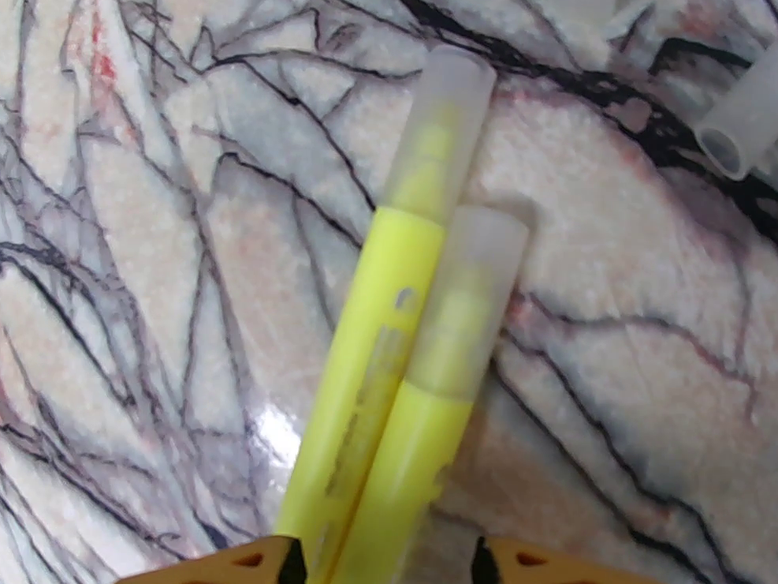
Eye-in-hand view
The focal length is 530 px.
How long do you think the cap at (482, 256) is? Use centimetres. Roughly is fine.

4 cm

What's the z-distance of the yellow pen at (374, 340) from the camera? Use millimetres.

98 mm

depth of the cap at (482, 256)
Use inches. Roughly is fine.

4 in

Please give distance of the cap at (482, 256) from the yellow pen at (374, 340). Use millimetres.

26 mm

